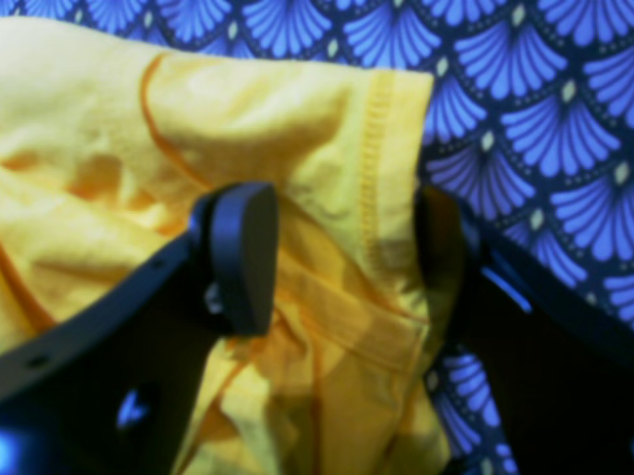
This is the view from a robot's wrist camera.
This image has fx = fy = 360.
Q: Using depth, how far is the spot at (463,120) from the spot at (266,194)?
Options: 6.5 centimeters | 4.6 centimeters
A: 6.5 centimeters
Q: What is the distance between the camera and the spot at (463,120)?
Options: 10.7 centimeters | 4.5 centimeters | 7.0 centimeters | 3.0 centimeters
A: 10.7 centimeters
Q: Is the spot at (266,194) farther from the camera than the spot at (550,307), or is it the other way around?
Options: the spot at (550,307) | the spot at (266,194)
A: the spot at (266,194)
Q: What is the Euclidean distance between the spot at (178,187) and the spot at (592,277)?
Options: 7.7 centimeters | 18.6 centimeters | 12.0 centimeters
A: 12.0 centimeters
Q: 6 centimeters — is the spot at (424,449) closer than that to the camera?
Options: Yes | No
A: No
